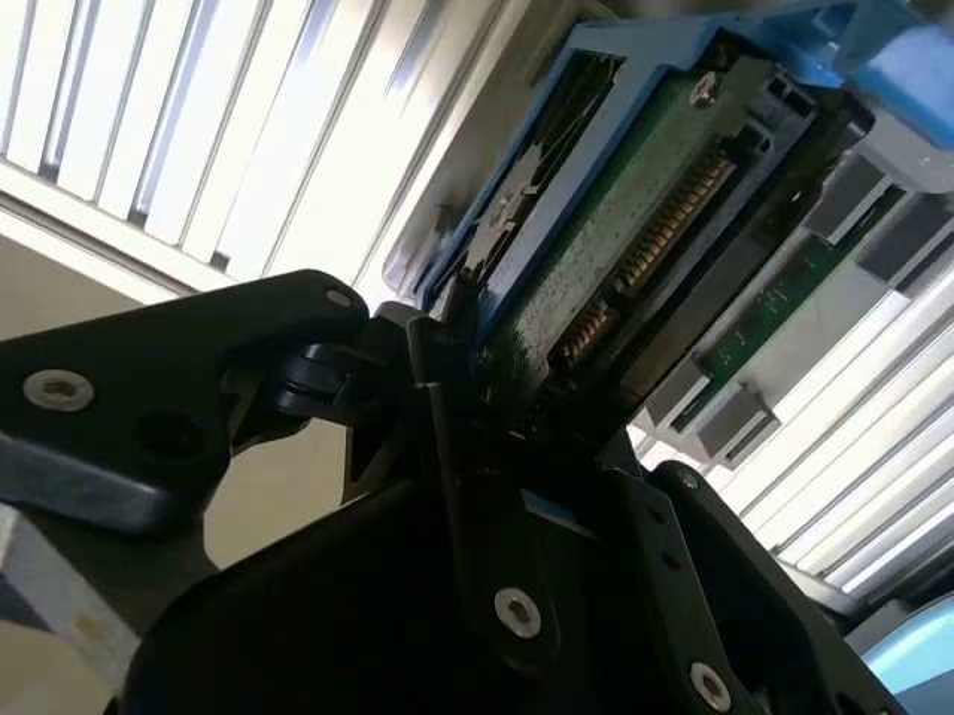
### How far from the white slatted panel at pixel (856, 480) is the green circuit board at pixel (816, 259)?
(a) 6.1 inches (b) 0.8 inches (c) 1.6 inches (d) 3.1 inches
(a)

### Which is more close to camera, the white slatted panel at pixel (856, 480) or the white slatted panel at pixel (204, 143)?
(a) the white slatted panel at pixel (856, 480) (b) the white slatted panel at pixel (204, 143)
(b)

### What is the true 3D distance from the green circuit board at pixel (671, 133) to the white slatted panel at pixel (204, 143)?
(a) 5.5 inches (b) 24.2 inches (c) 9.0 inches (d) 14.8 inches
(c)

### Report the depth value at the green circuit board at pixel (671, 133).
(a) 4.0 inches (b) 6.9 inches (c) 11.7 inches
(a)

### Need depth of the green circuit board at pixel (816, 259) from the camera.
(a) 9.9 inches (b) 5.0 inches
(a)

